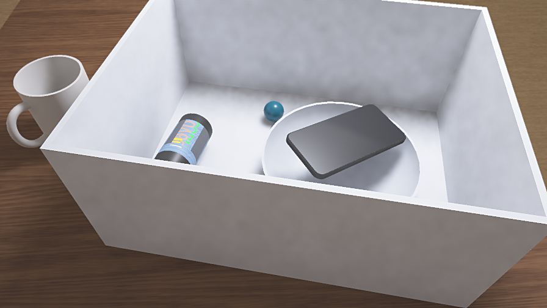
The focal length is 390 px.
Of the ball at [273, 111] and the point at [11, 46], the one with the larger depth is the point at [11, 46].
The straight-line distance between the ball at [273, 111] and the phone at [344, 140] is 5.2in.
Comparing how far the phone at [344, 140] and the point at [470, 245] are from the camera, the nearer is the point at [470, 245].
From the mug at [43, 82] to the point at [282, 156] it is 13.3in.
The range from the camera to the point at [460, 221] is 11.7in.
From the look of it, the mug at [43, 82] is 21.0in from the camera.
The vector from the point at [11, 46] to the point at [250, 3] has a length of 18.5in.
